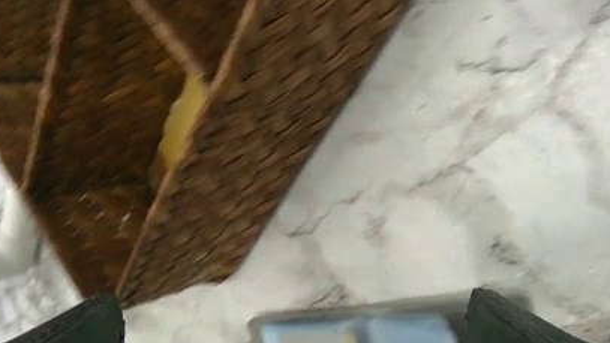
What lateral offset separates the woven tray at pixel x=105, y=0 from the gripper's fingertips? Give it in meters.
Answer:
Roughly 0.085 m left for the woven tray at pixel x=105, y=0.
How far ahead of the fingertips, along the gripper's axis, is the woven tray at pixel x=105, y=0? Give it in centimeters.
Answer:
16.1 cm ahead.
